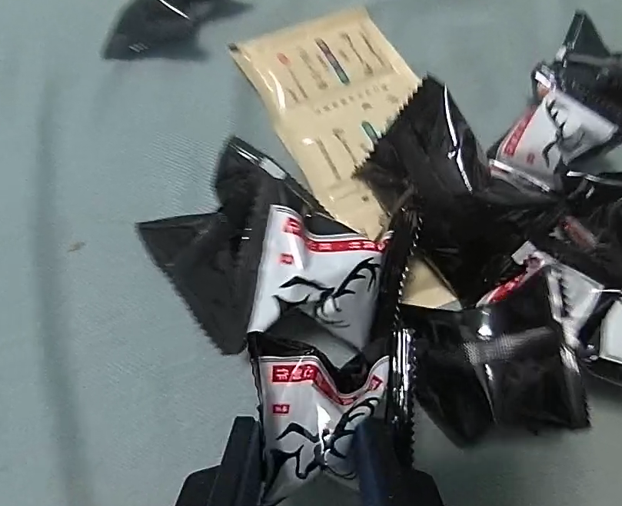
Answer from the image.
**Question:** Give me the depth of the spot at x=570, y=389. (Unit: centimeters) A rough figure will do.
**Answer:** The spot at x=570, y=389 sits about 13 centimeters away.

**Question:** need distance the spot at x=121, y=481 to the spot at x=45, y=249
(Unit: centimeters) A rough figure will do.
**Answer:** They're about 10 centimeters apart.

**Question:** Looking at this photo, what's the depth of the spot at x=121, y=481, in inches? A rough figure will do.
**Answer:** It's 6 inches away.

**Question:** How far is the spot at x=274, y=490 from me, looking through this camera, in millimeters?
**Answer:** Estimated at 110 millimeters.

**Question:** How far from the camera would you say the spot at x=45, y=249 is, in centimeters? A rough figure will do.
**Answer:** 18 centimeters, roughly.

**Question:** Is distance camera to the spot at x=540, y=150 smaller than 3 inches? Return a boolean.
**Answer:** false

